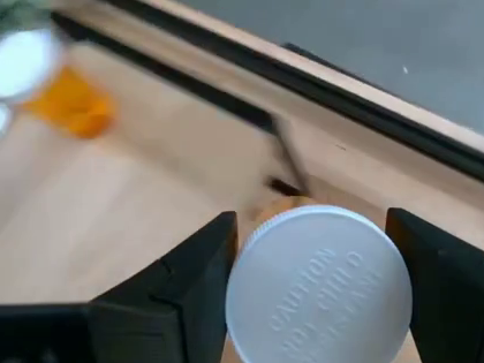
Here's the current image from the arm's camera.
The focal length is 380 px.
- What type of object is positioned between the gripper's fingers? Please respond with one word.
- Bottle
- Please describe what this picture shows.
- A close view from a gripper shows a white-capped container between two black fingers, with a blurred orange container lying on a light wooden surface near black rails and a grey area.
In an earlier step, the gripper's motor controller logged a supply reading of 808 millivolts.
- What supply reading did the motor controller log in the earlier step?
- 808 millivolts
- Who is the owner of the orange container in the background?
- The photo does not indicate who owns it.
